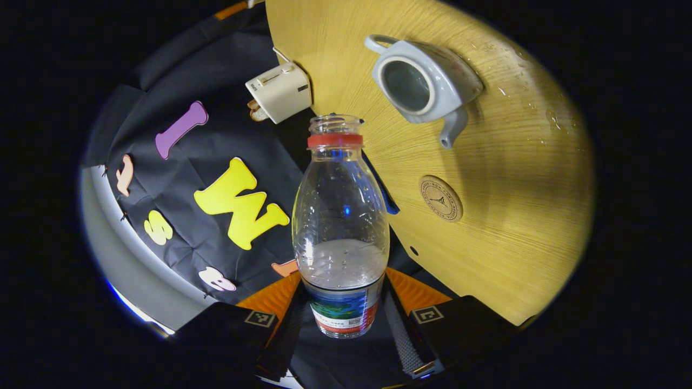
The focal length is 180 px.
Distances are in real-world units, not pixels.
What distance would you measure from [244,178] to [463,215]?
0.705m

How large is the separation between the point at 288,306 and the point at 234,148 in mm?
700

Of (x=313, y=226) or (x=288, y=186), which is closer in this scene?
(x=313, y=226)

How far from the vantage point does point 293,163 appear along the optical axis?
0.637 meters

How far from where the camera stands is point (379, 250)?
100mm

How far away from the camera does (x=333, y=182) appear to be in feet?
0.297

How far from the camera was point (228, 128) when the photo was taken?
0.528 metres

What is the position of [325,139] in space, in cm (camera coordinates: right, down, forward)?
(-1.0, -3.6, 8.6)

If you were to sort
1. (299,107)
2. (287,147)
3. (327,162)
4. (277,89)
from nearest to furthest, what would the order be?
(327,162) < (277,89) < (299,107) < (287,147)

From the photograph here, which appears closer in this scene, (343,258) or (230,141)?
(343,258)

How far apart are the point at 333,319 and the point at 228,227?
724 mm

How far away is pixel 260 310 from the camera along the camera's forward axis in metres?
0.071

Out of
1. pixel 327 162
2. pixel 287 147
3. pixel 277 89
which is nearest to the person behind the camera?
pixel 327 162

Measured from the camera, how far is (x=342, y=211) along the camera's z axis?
0.090 metres

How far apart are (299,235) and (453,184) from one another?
20.4cm

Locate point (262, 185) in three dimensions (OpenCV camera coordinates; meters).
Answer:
(-0.323, -0.060, 0.625)

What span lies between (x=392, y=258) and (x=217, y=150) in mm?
998

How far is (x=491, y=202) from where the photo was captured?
14.8cm

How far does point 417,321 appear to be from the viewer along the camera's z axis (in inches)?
2.28

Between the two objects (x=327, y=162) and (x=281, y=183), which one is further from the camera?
(x=281, y=183)

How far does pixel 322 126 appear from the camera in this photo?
8.8 centimetres

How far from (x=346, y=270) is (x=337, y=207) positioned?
4.3 centimetres

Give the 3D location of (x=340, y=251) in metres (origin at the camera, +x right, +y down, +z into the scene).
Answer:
(-0.002, 0.033, 0.092)
